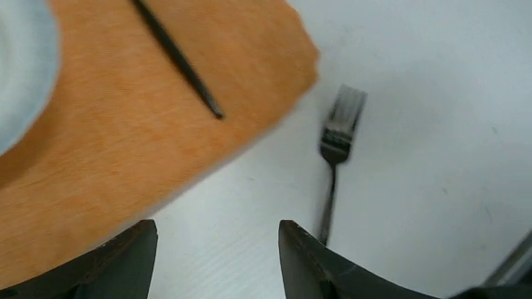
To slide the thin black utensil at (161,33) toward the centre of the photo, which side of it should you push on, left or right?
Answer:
left
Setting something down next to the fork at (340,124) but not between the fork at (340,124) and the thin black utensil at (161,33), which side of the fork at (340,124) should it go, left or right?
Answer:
right
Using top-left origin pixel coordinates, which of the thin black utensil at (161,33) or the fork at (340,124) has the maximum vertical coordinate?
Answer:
the fork
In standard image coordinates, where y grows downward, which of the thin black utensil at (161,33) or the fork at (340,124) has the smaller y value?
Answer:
the thin black utensil
